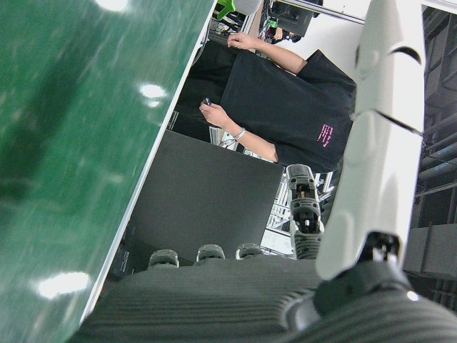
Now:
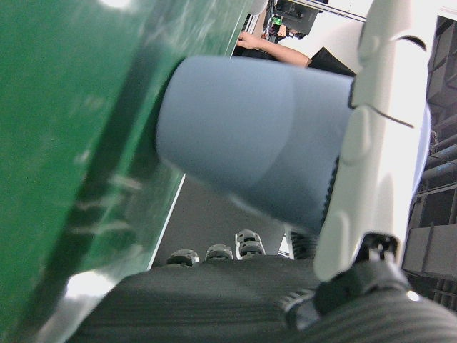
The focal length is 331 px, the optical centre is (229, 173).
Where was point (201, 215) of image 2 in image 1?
[189, 197]
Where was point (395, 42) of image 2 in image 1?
moved
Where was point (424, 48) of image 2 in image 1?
moved
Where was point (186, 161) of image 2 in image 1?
moved
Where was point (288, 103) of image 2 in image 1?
moved
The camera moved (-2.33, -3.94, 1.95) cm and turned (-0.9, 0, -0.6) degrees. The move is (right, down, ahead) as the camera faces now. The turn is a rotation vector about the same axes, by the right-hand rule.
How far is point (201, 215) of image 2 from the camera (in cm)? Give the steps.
Same point in image 1: (189, 197)
Lens distortion: small
Corrected for the turn = (189, 197) rotated by (0.9, 0, 0.6) degrees = (189, 191)
Disparity in y = 191 - 215 = -24 px
Pixels from centre = 191 - 173 = 18 px
Depth = (focal length * move down - pixels from centre * move ahead) / disparity = (331 * (-3.94) - 18 * 1.95) / (-24) = (-1304.14 - 35.1) / (-24) = -1339.24 / (-24) = 55.8 cm
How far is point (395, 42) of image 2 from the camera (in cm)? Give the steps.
Same point in image 1: it moved, so can't triangulate
Depth by eye ~ 7.6 cm
